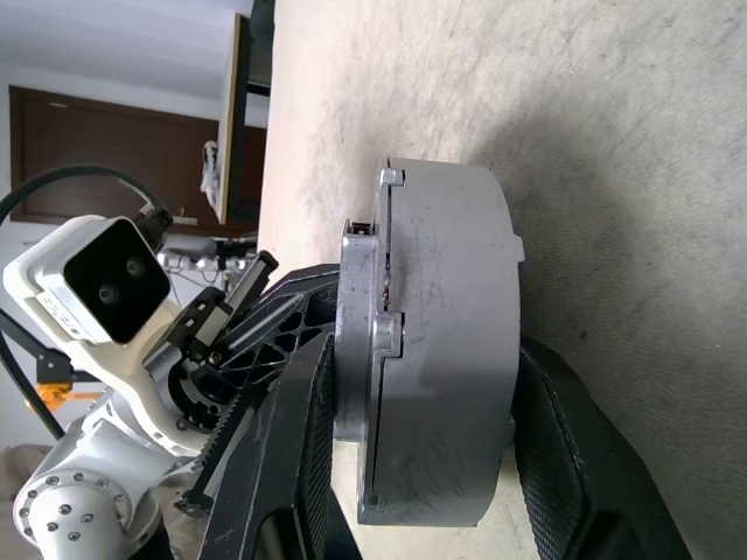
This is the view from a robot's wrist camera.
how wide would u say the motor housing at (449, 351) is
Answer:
0.032 m
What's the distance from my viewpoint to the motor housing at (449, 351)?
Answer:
0.078 m
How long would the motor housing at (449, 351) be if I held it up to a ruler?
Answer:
0.072 m
